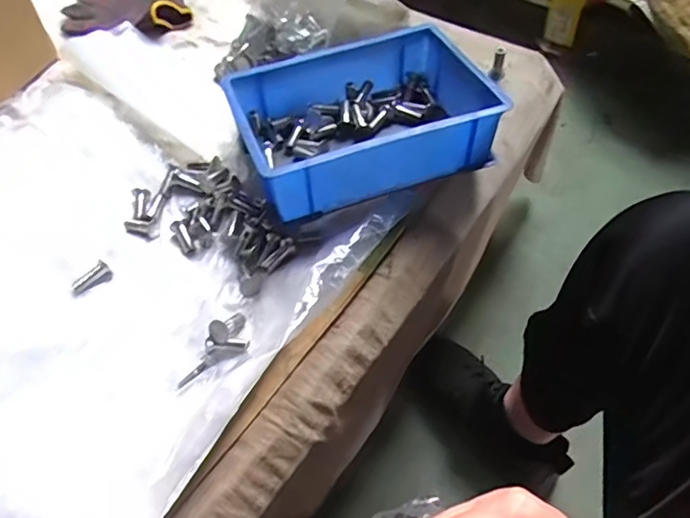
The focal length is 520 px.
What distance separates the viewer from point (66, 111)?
564 mm

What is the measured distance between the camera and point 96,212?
52.1cm

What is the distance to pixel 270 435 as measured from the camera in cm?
41.7

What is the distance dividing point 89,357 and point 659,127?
39.54 inches

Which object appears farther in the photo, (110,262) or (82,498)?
(110,262)

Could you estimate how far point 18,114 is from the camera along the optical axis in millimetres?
553

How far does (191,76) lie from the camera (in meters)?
0.62

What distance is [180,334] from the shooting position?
1.449 ft

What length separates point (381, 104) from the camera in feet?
1.89

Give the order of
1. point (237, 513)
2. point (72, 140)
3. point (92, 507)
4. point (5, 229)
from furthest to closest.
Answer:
point (72, 140) → point (5, 229) → point (237, 513) → point (92, 507)

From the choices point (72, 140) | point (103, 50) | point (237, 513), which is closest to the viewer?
point (237, 513)

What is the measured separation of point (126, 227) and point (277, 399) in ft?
0.77

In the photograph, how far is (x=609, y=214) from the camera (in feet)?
2.99

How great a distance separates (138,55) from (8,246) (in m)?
0.28

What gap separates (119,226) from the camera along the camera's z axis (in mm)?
513

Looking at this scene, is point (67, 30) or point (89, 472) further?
point (67, 30)

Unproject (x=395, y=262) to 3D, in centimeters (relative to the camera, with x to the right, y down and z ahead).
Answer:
(4.9, 0.3, 49.8)

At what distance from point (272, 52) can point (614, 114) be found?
706mm

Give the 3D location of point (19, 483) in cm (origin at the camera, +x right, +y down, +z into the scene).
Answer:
(-22.8, 15.8, 36.3)

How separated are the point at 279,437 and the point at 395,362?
21.1 cm

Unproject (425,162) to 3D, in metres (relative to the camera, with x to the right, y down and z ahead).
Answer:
(0.078, -0.094, 0.503)

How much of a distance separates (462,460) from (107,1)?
0.77 meters

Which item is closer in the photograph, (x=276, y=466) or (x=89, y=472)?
(x=89, y=472)
